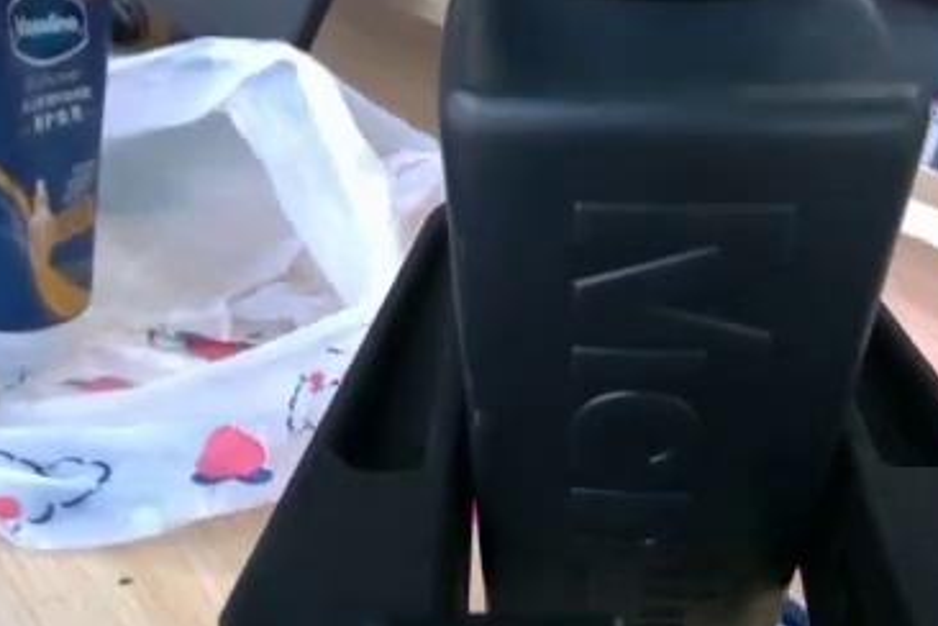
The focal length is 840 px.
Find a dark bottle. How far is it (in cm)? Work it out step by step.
Location: (662, 304)
Endpoints: (452, 232), (895, 232)
Size in pixels = 895 − 452 = 443 px
Real size ≈ 3.2 cm
Distance from the camera = focal length × real size / size in pixels = 840 × 3.2 / 443 = 6.1 cm
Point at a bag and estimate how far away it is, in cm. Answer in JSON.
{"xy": [298, 203], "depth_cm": 44.9}
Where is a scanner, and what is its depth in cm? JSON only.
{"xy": [647, 396], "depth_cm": 7.0}
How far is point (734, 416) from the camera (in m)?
0.072
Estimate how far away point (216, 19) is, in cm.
61.4
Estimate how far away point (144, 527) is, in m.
0.313
